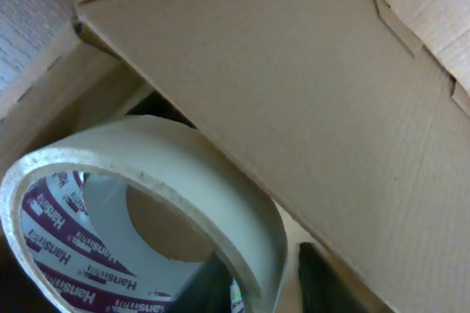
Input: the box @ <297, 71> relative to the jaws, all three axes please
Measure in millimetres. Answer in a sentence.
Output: It needs 10 mm to the right, 55 mm up and 24 mm forward.
